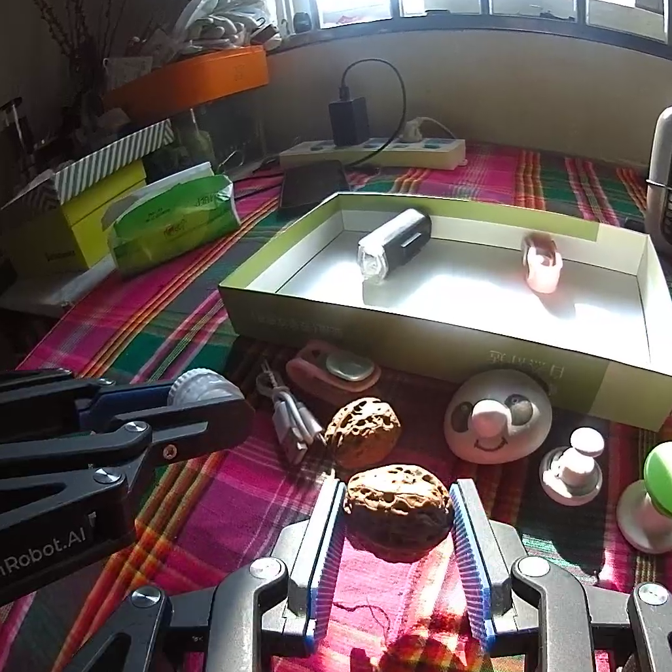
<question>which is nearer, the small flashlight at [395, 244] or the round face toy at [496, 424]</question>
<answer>the round face toy</answer>
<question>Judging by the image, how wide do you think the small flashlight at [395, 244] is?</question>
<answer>about 3.1 centimeters</answer>
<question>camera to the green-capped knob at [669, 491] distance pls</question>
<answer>about 11.1 centimeters</answer>
